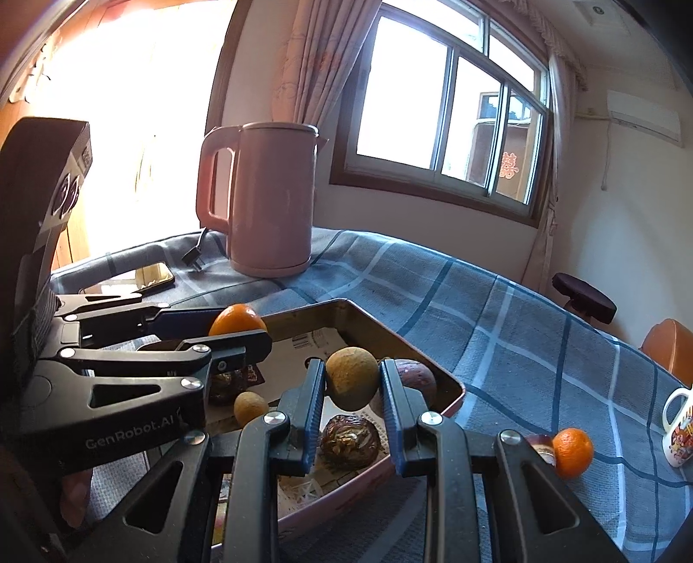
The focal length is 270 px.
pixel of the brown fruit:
(352, 383)
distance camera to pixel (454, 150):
131.1 centimeters
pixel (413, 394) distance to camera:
9.3 centimeters
